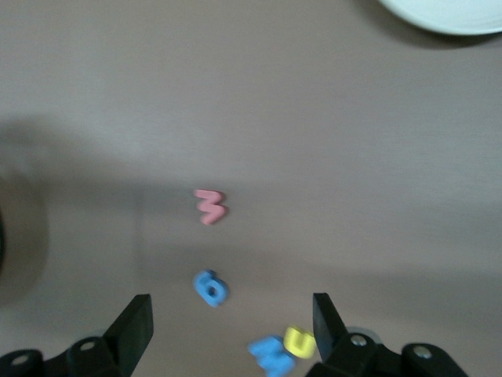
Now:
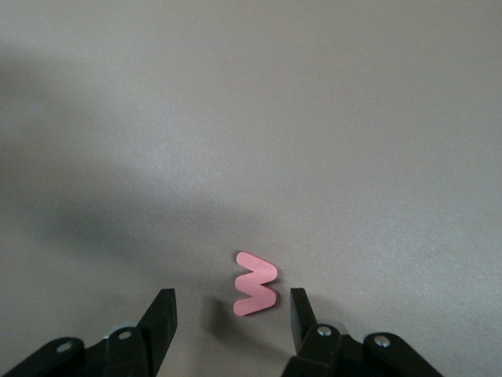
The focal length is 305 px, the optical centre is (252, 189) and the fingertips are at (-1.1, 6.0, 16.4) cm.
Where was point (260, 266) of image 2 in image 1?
[210, 194]
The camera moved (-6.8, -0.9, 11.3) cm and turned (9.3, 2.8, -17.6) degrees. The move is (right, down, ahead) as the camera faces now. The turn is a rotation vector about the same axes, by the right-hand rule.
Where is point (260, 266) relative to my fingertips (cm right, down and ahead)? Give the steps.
In image 1: (210, 194)
Lens distortion: small
Without the rotation = (210, 194) rotated by (-9.3, -2.8, 17.6) degrees = (187, 228)
Parallax in x = 187 − 260 = -73 px
Pixels from centre = 187 − 252 = -65 px
Depth = (focal length × move right − pixels from centre × move ahead) / parallax = (305 × (-6.8) − (-65) × 11.3) / (-73) = (-2074 − (-734.5)) / (-73) = -1339.5 / (-73) = 18.3 cm
Right of the camera = (x − centre x) × depth / focal length = (260 − 252) × 18.3 / 305 = 0.5 cm
Down from the camera = (y − centre y) × depth / focal length = (266 − 189) × 18.3 / 305 = 4.6 cm
From the fingertips = (right, down, depth) − fingertips = (0.5, 4.6, 18.3) − (-1.1, 6.0, 16.4) = (1.6, -1.4, 1.9) cm
Between the fingers? no
